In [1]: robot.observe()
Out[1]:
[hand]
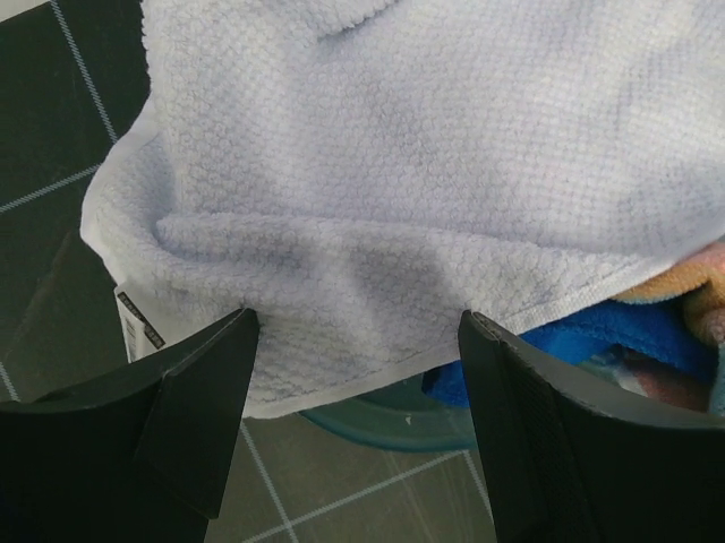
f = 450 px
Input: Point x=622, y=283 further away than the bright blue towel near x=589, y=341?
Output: no
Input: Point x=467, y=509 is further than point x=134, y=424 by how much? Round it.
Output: 7 inches farther.
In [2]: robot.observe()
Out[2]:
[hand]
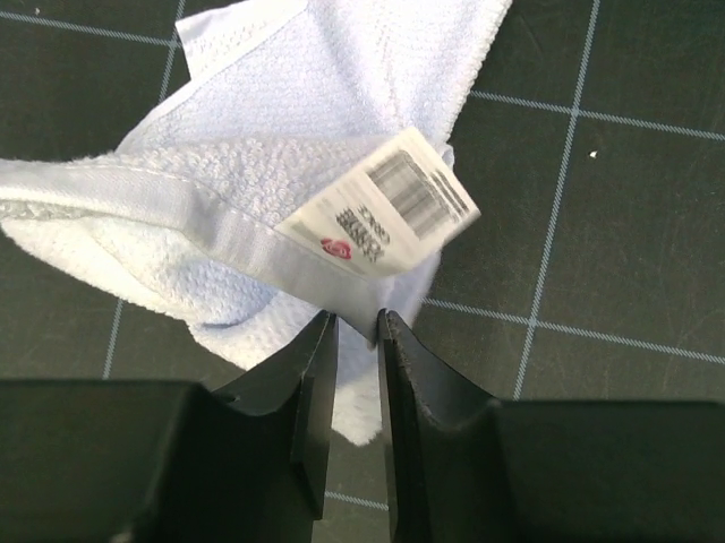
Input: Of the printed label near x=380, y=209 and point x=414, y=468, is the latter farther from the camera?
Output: no
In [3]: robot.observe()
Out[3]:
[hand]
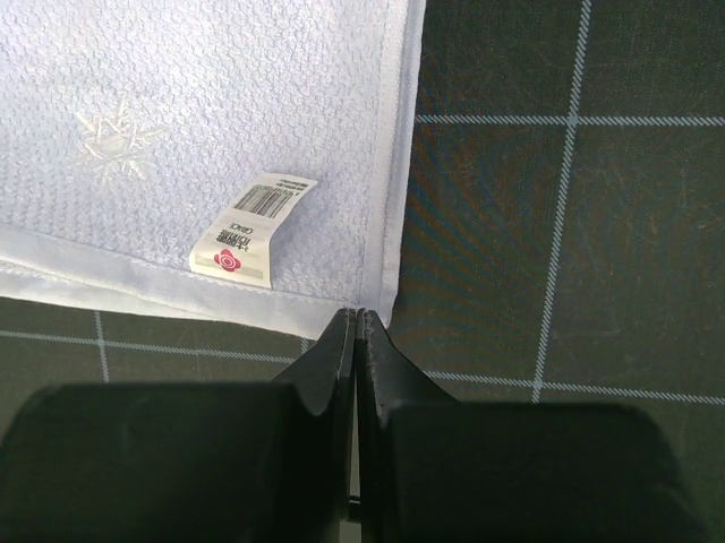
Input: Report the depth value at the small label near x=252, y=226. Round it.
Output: Depth: 7 inches.
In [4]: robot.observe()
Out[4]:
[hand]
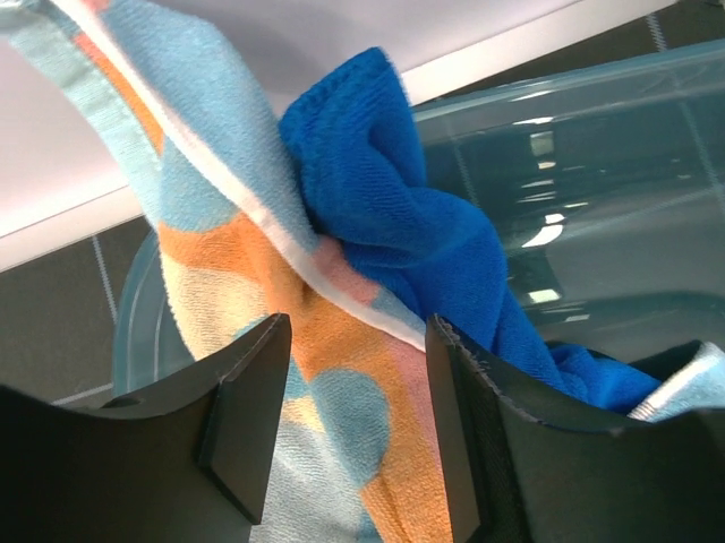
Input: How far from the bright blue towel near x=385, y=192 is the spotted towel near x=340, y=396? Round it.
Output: Looks like 3 inches.
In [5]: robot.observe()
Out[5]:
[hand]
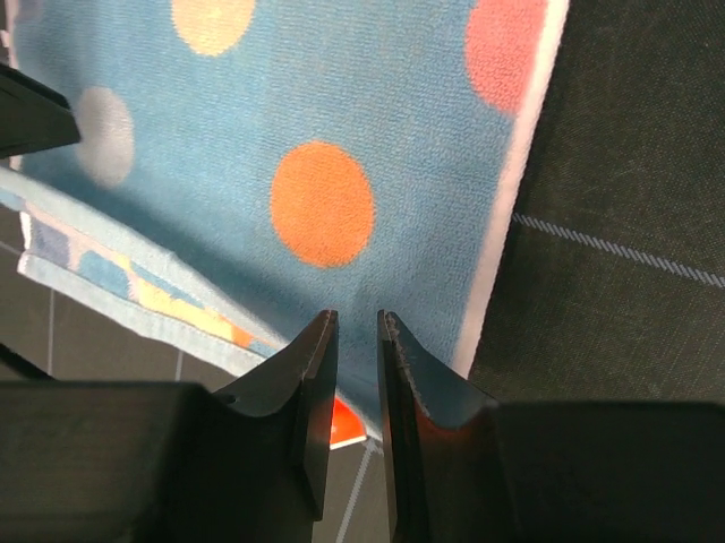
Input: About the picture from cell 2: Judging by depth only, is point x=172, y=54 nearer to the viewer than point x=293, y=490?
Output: no
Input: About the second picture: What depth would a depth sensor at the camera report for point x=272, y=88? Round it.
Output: Somewhere near 9 inches.
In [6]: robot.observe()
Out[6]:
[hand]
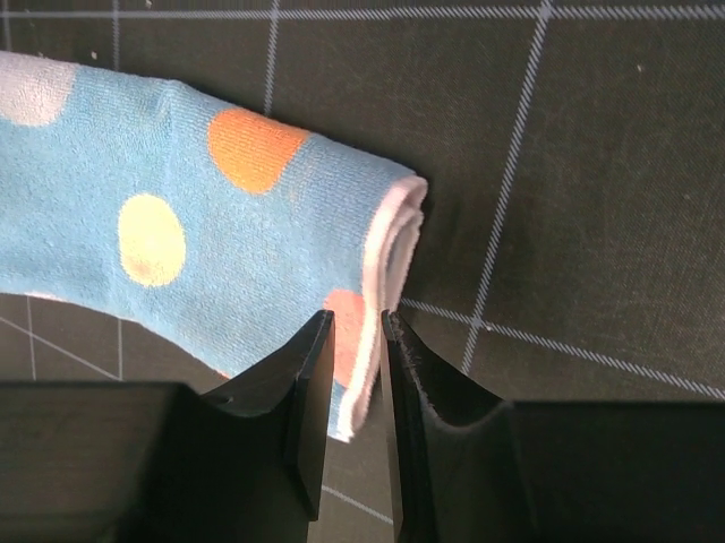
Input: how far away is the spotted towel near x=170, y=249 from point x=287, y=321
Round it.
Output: Somewhere around 3 inches.
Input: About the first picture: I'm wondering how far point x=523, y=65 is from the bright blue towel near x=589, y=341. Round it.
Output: Best guess: 4 inches.
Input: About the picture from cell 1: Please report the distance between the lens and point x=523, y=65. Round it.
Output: 7 inches, roughly.
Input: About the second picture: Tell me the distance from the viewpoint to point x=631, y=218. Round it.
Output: Roughly 9 inches.
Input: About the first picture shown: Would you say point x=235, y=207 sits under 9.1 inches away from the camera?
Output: yes
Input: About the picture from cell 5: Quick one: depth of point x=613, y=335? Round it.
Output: Close to 6 inches.
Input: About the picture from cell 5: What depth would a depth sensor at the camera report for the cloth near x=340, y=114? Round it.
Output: The depth is 6 inches.
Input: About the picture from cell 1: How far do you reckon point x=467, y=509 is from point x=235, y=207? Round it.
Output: My estimate is 8 inches.
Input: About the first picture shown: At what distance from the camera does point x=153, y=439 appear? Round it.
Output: 3 inches from the camera.
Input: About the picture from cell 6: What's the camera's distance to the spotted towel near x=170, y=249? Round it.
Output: I'd estimate 8 inches.
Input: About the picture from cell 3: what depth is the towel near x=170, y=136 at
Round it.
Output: 7 inches or so.
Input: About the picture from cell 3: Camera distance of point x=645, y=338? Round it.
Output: It's 7 inches away.
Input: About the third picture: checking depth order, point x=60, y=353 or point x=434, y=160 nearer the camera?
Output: Point x=434, y=160 is closer.
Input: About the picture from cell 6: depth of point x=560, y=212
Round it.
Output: 6 inches or so.
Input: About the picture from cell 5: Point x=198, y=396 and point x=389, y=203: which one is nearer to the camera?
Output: Going with point x=198, y=396.
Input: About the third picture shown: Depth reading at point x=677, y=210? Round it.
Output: 6 inches from the camera.
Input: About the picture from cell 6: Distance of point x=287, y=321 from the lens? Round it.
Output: Somewhere near 7 inches.
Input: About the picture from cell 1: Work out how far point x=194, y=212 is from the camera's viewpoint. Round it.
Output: Close to 6 inches.
